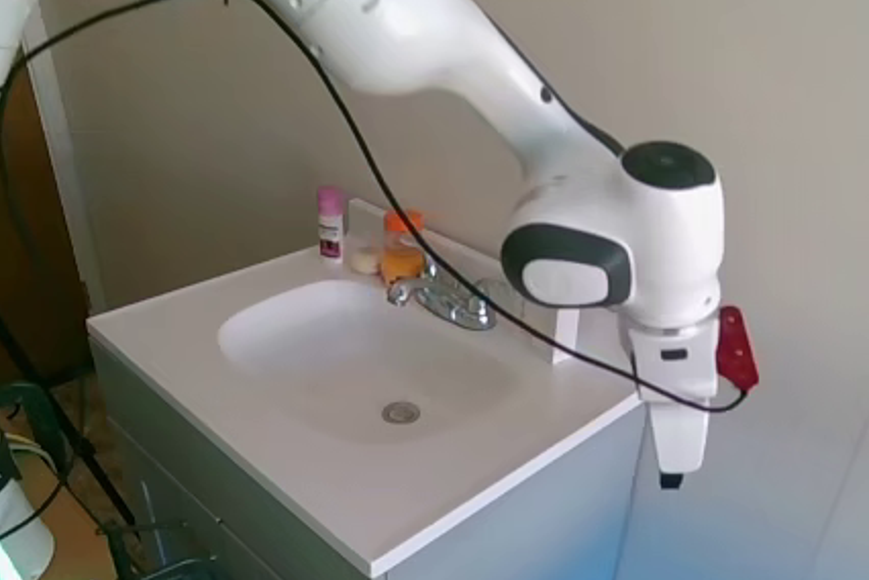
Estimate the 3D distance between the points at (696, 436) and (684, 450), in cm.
1.8
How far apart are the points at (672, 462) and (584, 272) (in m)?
0.183
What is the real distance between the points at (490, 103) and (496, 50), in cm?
4.5
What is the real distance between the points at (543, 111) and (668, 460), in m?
0.309
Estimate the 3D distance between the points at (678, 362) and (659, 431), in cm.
5.9
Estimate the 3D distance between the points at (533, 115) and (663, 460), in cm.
30.8
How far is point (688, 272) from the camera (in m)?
0.608
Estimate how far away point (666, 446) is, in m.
0.662
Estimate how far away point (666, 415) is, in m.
0.648
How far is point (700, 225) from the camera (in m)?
0.584
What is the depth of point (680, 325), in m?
0.643
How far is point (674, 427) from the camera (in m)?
0.651
